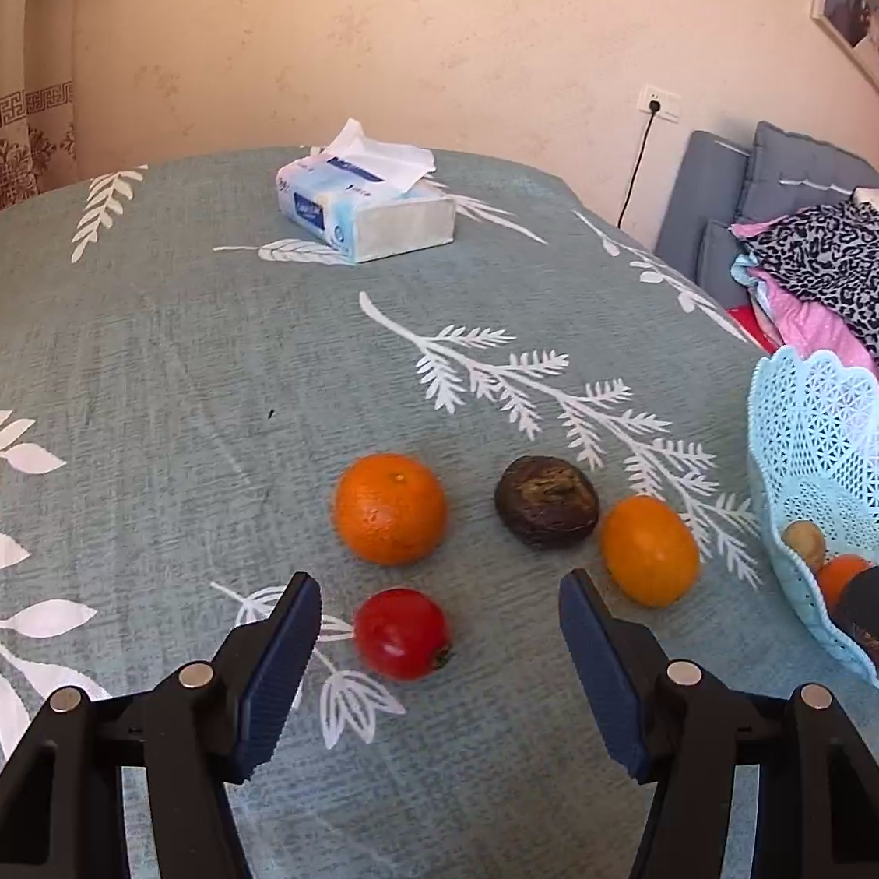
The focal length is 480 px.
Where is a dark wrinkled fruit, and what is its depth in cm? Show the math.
Pixel: (546, 499)
Edge pixels: (510, 465), (583, 538)
Size in pixels = √((583 − 510)² + (538 − 465)²) = 103 px
True size ≈ 4.0 cm
Depth = focal length × true size / size in pixels = 480 × 4.0 / 103 = 18.6 cm
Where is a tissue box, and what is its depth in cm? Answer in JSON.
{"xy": [334, 197], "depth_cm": 28.8}
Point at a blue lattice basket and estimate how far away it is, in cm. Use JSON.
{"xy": [840, 457], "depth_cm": 23.2}
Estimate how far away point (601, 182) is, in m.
1.203
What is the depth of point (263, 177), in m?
0.378
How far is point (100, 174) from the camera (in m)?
0.733
